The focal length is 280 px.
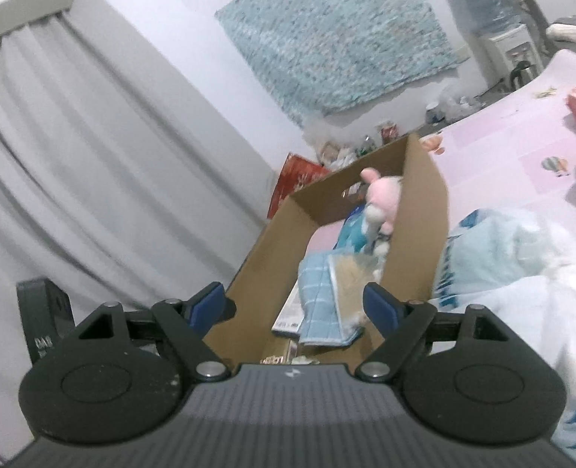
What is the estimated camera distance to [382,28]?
1.231m

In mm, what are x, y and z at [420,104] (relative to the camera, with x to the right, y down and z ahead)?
(841, -820, 1478)

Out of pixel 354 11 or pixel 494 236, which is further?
pixel 354 11

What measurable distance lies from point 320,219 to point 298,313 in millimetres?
232

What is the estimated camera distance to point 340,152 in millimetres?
1870

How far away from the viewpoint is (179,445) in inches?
1.38

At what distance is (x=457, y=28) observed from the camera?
104.8 centimetres

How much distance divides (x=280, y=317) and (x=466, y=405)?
432mm

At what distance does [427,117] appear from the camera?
4.985 feet

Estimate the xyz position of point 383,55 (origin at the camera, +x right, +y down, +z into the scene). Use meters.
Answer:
(0.572, -1.073, 1.342)

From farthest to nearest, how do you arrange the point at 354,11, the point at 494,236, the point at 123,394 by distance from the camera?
the point at 354,11, the point at 494,236, the point at 123,394

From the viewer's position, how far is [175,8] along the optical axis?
1.411 m

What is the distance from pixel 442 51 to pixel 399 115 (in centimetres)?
53.6

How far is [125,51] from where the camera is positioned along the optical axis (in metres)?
1.353

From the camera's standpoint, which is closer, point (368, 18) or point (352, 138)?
point (368, 18)

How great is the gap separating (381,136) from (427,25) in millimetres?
837

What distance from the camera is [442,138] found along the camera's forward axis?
1.969ft

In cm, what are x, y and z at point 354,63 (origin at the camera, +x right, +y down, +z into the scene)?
(40.7, -105.0, 144.5)

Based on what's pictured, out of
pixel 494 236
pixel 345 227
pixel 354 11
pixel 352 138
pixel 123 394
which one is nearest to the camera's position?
pixel 123 394

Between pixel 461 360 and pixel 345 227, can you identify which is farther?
pixel 345 227

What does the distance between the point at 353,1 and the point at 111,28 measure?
164.3 centimetres

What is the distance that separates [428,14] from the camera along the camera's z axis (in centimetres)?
106.4

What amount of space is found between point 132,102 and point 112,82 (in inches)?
8.94
